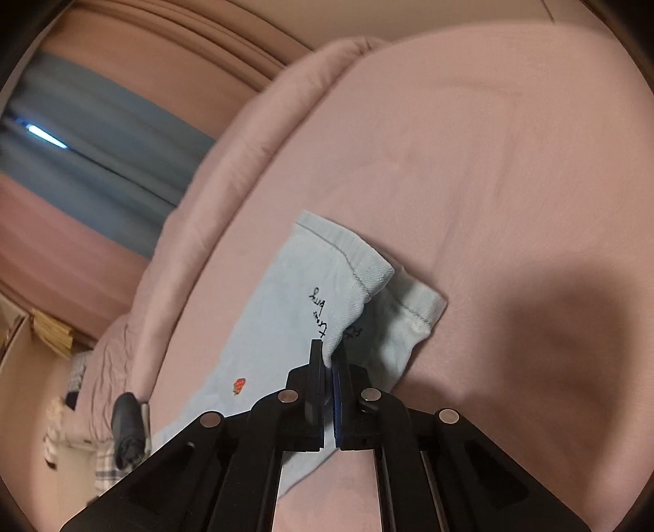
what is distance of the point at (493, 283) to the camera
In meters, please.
Looks like 0.094 meters.

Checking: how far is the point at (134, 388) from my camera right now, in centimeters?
Roughly 55.6 centimeters.

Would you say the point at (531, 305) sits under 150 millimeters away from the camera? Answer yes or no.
yes

